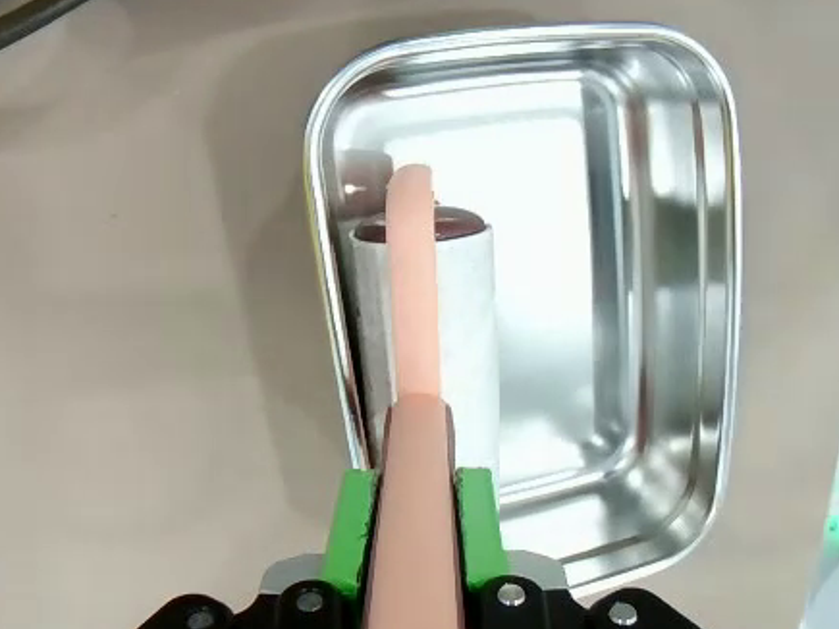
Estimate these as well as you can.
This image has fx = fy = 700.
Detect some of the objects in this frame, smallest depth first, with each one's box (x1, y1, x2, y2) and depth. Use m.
- white cylinder: [349, 222, 500, 477], 0.187 m
- silver metal tray: [307, 25, 741, 592], 0.240 m

